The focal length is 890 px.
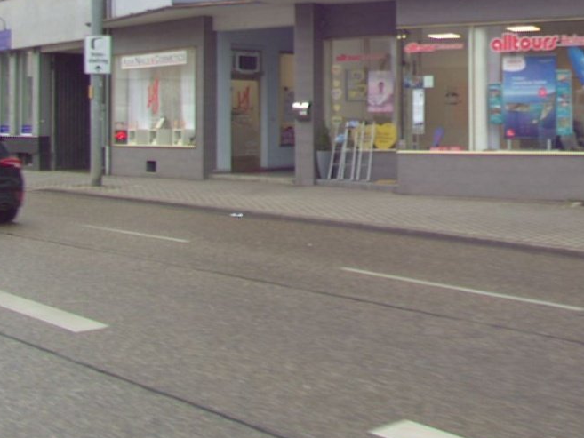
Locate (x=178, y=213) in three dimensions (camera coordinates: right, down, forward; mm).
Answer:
(-1965, -128, 16497)

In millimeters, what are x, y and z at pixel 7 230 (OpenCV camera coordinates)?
(-3824, 103, 13164)

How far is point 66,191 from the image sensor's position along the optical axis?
13.2 metres

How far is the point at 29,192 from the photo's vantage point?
511 inches

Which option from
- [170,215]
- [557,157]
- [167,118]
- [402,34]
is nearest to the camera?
[557,157]

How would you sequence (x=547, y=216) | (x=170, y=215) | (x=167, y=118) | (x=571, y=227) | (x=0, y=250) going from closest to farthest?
1. (x=0, y=250)
2. (x=571, y=227)
3. (x=547, y=216)
4. (x=170, y=215)
5. (x=167, y=118)

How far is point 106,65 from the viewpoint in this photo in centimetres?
2165

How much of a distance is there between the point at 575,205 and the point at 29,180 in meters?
8.37

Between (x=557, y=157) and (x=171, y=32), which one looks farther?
(x=171, y=32)

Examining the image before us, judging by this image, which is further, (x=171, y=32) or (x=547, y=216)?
(x=171, y=32)

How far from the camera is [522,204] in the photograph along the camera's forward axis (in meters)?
14.7

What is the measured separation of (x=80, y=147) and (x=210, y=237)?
17388 mm

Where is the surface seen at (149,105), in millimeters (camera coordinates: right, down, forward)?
(-3579, -2871, 23553)

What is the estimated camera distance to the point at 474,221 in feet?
42.8

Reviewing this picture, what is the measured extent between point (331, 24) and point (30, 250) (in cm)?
847

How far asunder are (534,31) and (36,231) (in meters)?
11.1

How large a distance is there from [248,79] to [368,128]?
5023mm

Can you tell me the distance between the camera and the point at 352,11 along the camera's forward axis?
61.0ft

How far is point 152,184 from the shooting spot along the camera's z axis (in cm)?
2193

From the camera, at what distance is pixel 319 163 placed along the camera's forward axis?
18.9 m

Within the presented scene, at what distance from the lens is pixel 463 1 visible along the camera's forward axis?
15753mm

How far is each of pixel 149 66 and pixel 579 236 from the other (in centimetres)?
1463

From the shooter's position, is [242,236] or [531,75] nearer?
[242,236]
